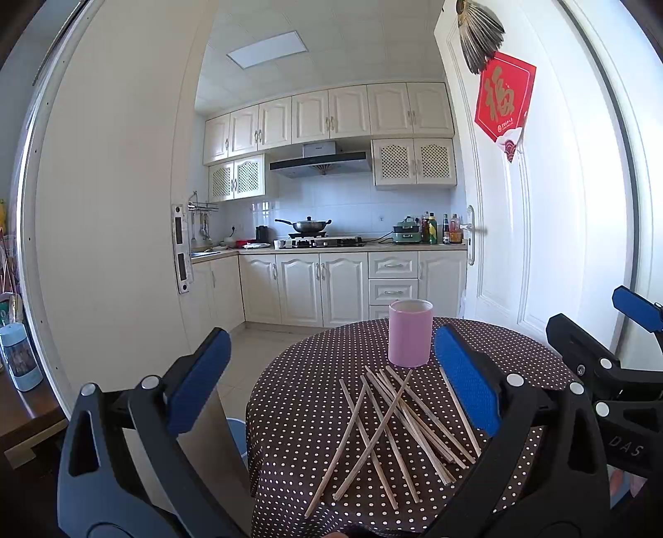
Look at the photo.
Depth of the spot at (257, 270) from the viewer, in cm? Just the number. 216.5
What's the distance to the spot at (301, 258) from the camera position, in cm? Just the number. 207.6
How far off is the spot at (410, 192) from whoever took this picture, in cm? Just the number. 228.3
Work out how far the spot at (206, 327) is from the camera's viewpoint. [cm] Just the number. 169.9
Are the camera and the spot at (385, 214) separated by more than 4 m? No
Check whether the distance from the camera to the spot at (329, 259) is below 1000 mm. No
